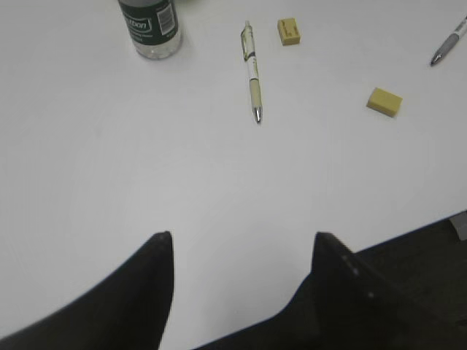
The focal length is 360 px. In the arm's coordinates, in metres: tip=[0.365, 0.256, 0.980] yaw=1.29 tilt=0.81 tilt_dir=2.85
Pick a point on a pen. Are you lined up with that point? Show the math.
Pen: at (246, 34)
Going straight down, the gripper lands at: (234, 302)
Error right in the picture ≈ 0.013 m
Error up in the picture ≈ 0.306 m
Picture right, in the arm's axes = (cos(yaw), sin(yaw)) = (cos(1.29), sin(1.29)) = (0.277, 0.961)
Picture up, in the arm's axes = (-sin(yaw), cos(yaw)) = (-0.961, 0.277)
Move = error right × picture right + error up × picture up = 0.013 × (0.277, 0.961) + 0.306 × (-0.961, 0.277) = (-0.290, 0.097) m
New position = tip + move = (0.365, 0.256) + (-0.290, 0.097) = (0.075, 0.353) m
Distance to move = √((-0.290)² + 0.097²) = 0.306 m
Lined up (within 0.02 m)? 0.306 ≥ 0.02, so no
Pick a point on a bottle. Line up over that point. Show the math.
Bottle: at (151, 20)
Going straight down, the gripper lands at: (234, 302)
Error right in the picture ≈ -0.090 m
Error up in the picture ≈ 0.273 m
Picture right, in the arm's axes = (cos(yaw), sin(yaw)) = (cos(1.29), sin(1.29)) = (0.277, 0.961)
Picture up, in the arm's axes = (-sin(yaw), cos(yaw)) = (-0.961, 0.277)
Move = error right × picture right + error up × picture up = -0.090 × (0.277, 0.961) + 0.273 × (-0.961, 0.277) = (-0.287, -0.011) m
New position = tip + move = (0.365, 0.256) + (-0.287, -0.011) = (0.078, 0.245) m
Distance to move = √((-0.287)² + (-0.011)²) = 0.287 m
Lined up before the move (within 0.02 m)? 0.287 ≥ 0.02, so no
